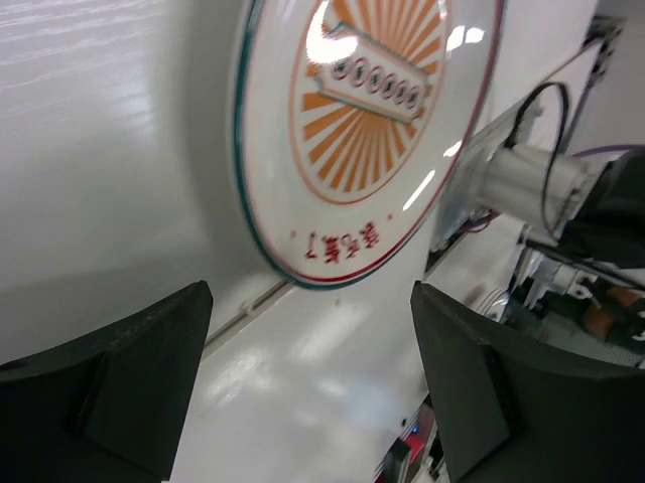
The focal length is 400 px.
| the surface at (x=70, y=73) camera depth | 9.9 cm |
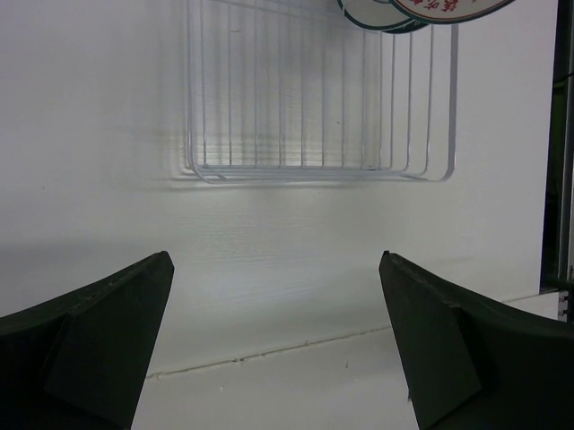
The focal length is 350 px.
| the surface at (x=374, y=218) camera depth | 51.6 cm |
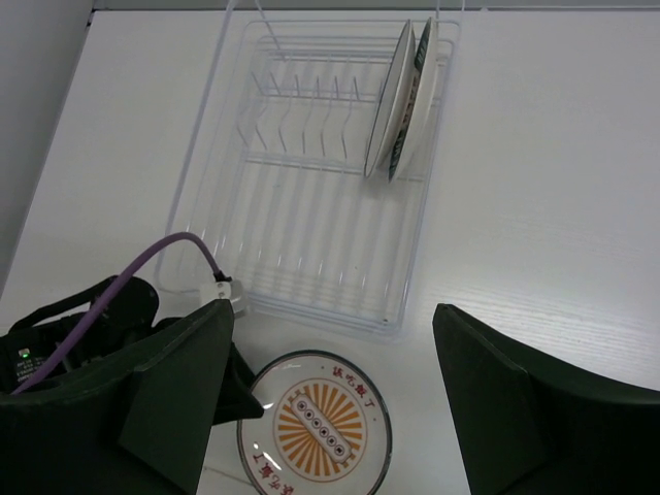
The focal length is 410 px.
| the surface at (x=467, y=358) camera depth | 11.1 cm |
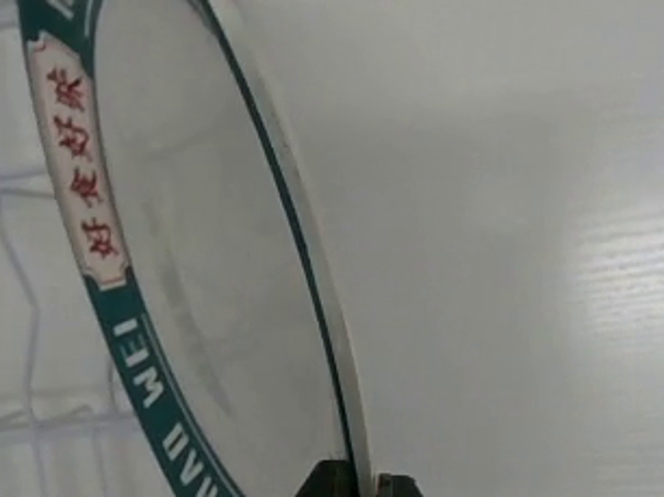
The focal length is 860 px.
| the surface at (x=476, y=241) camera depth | 34.0 cm |
